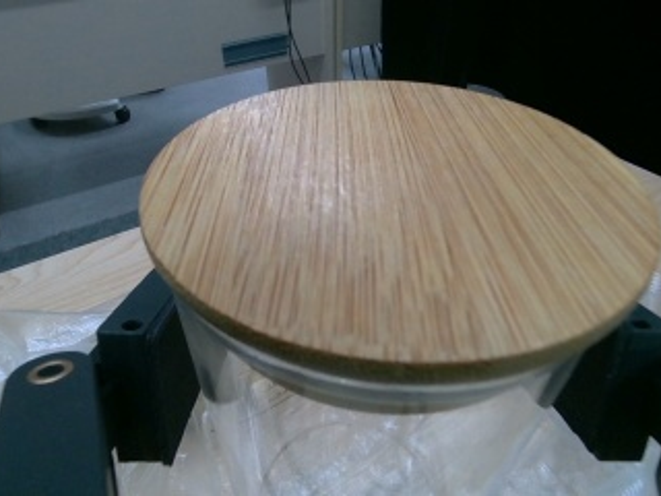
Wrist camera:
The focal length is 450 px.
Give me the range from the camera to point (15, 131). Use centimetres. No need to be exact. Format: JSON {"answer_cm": 179}
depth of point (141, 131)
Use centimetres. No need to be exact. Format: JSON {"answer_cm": 177}
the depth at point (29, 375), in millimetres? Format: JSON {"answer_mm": 64}
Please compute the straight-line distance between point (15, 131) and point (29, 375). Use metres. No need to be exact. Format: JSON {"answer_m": 2.20}
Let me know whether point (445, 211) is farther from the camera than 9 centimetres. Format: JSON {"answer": false}
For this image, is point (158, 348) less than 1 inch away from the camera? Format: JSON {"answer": false}
